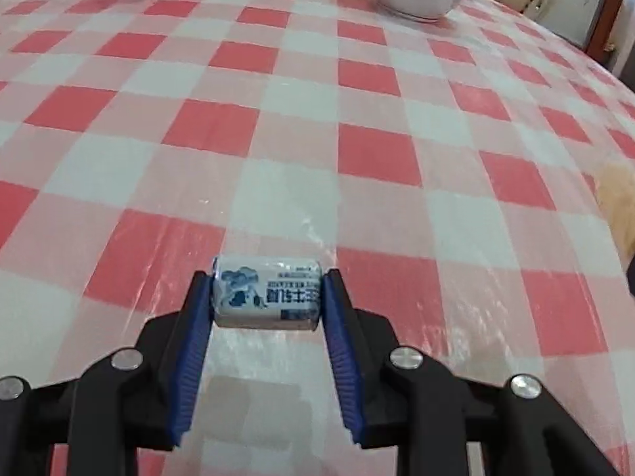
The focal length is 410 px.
Give me the depth of the checked tablecloth located at column 140, row 119. Measure in inches. Format: JSON
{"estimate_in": 10.3}
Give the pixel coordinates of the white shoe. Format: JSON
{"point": null}
Locate a small white-and-blue wrapped candy with one point. Format: JSON
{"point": [268, 293]}
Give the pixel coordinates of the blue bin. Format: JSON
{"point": null}
